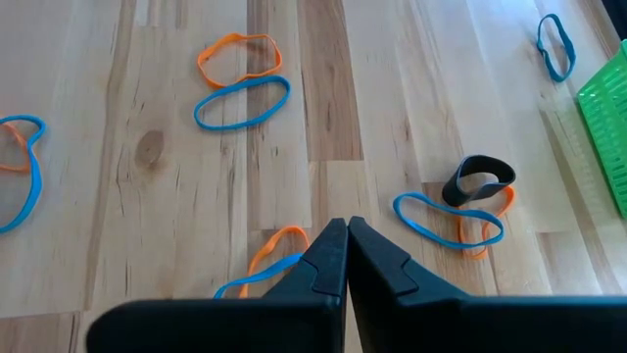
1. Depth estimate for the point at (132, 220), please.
19.9 centimeters
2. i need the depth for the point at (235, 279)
19.9 centimeters
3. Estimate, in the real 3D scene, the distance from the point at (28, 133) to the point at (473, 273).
31.7 centimeters
